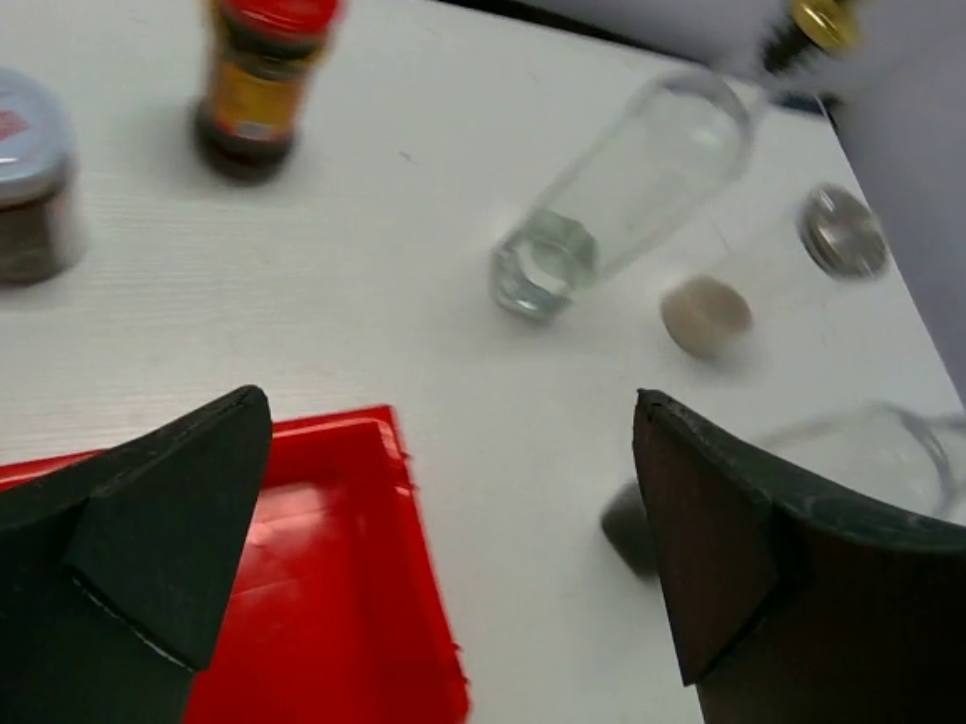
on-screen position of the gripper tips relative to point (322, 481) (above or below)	above
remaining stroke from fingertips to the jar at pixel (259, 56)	23.2 cm
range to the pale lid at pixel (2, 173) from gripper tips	23.8 cm
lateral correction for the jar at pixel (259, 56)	left by 10.3 cm
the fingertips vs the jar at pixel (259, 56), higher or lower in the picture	lower
